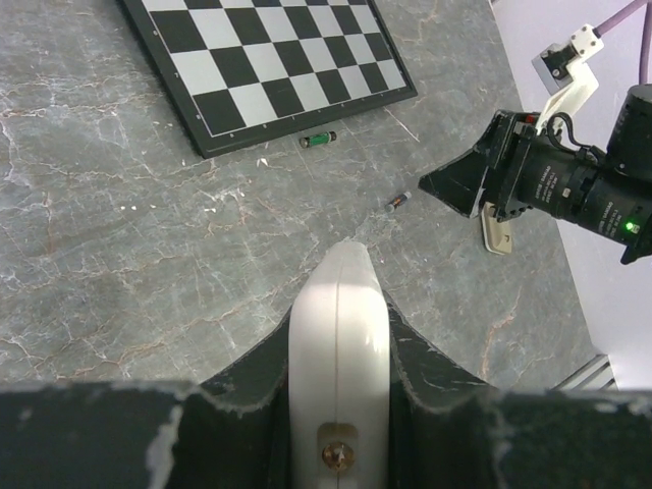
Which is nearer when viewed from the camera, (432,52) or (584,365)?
(432,52)

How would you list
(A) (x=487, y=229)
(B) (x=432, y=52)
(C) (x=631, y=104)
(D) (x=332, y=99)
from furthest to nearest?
(B) (x=432, y=52), (A) (x=487, y=229), (D) (x=332, y=99), (C) (x=631, y=104)

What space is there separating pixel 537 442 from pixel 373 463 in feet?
0.17

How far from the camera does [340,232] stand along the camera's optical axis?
1.435ft

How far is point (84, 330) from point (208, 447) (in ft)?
0.91

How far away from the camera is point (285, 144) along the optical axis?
0.42 meters

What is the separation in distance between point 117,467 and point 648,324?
867 millimetres

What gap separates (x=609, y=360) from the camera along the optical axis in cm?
74.5

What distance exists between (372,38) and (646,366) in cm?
68.4

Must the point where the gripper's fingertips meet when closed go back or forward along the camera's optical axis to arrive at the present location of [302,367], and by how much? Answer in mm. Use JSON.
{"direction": "back", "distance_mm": 71}

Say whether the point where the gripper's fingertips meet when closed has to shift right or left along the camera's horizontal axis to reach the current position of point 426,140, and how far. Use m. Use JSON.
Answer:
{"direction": "right", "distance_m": 0.125}

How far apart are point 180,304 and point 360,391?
0.899 feet

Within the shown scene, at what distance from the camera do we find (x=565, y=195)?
0.35 meters

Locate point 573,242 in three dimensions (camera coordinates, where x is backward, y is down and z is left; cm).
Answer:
(-76.4, -0.3, -44.4)

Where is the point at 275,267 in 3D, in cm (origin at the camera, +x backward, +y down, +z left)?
(-38.2, 2.0, 4.3)

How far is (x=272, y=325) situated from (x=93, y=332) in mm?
131

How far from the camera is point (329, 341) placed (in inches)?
3.01

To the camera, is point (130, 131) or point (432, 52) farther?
point (432, 52)

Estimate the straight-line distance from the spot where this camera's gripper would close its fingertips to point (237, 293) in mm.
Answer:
220

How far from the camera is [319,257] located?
0.41 m

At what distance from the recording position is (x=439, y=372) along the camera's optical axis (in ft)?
0.27

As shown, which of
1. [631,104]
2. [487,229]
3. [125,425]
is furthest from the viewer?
[487,229]

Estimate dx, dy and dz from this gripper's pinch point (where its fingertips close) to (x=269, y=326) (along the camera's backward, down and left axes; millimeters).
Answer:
(-215, 48, 52)

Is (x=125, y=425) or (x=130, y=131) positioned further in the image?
(x=130, y=131)

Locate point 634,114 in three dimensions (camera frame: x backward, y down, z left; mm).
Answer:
(-295, -91, -216)

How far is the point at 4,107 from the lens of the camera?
0.948 ft

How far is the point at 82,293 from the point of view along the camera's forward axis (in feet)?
0.95
